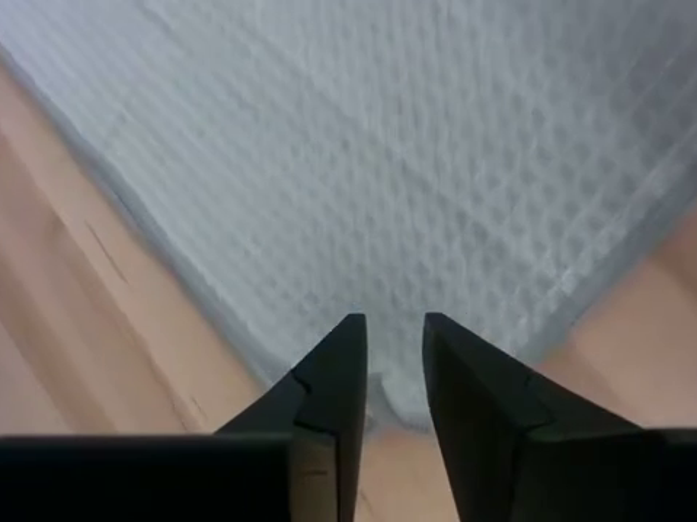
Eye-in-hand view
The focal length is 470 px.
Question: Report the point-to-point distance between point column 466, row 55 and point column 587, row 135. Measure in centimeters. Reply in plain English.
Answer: Point column 466, row 55 and point column 587, row 135 are 4.1 centimetres apart.

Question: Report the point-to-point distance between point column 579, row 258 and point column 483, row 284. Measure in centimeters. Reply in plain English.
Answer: Point column 579, row 258 and point column 483, row 284 are 2.7 centimetres apart.

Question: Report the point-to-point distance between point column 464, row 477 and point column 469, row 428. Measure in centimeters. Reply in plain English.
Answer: Point column 464, row 477 and point column 469, row 428 are 1.0 centimetres apart.

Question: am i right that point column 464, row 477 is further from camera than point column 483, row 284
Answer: No

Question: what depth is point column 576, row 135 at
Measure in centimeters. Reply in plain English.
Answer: In camera coordinates, point column 576, row 135 has a depth of 12.7 centimetres.

